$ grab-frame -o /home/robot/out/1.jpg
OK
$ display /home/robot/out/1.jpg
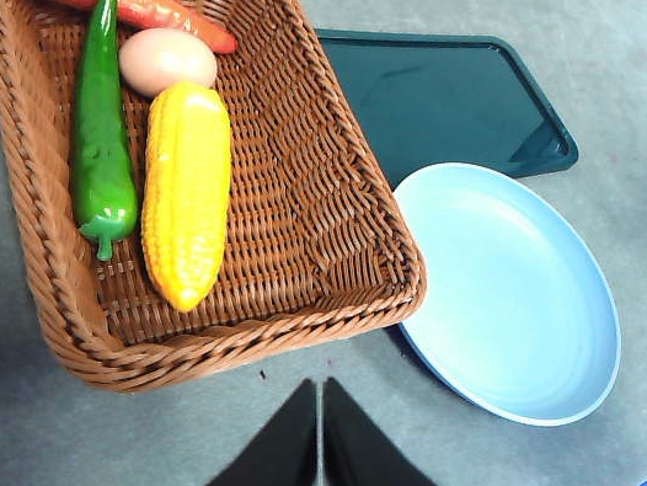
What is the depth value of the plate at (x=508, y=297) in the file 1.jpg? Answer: 42.5 centimeters
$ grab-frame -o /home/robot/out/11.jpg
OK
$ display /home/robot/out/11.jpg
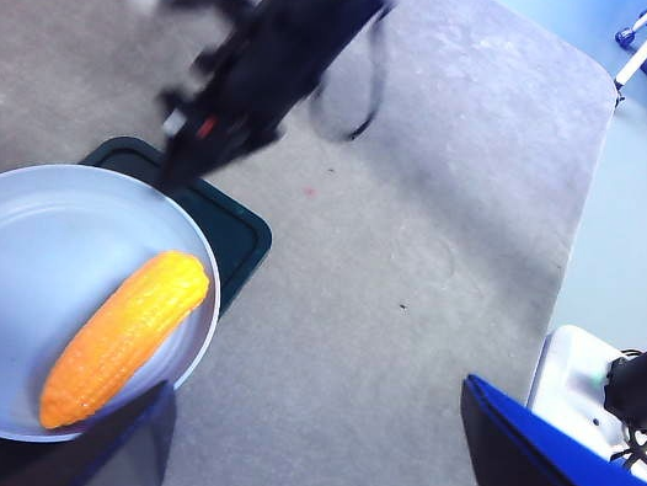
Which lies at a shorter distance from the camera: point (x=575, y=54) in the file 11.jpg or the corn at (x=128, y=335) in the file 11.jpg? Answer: the corn at (x=128, y=335) in the file 11.jpg
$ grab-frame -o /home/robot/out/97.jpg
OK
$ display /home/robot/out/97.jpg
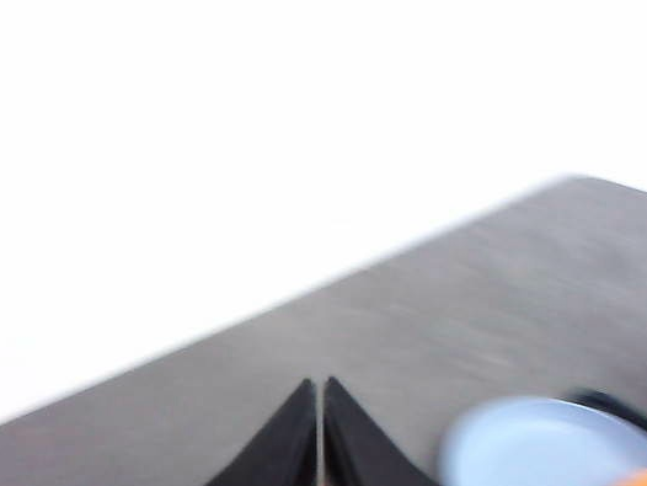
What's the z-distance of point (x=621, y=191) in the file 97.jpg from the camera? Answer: 106.6 centimeters
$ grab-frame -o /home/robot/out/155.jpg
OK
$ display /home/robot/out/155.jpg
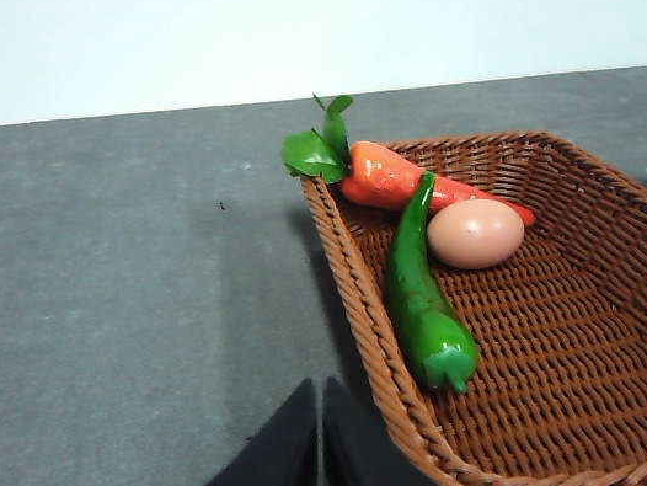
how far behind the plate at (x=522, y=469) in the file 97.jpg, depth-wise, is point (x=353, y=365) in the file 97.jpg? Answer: 16.1 centimeters
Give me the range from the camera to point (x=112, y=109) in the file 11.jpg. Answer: 50.8 centimeters
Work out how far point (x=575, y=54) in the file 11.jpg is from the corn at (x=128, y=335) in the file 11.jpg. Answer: 71.9 centimeters
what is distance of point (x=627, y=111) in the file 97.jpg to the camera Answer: 112.8 centimeters
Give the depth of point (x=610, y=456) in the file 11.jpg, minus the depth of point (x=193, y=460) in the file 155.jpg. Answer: 20.1 centimeters
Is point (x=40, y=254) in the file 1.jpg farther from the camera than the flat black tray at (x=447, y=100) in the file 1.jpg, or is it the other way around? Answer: the flat black tray at (x=447, y=100) in the file 1.jpg
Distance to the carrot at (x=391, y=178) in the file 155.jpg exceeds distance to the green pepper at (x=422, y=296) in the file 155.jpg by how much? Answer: 8.2 centimeters
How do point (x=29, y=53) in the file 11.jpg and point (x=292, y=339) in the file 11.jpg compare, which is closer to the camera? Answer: point (x=292, y=339) in the file 11.jpg
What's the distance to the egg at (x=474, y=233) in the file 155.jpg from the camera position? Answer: 33.8 centimeters
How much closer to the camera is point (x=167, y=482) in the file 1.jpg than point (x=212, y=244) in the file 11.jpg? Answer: 18.9 centimeters
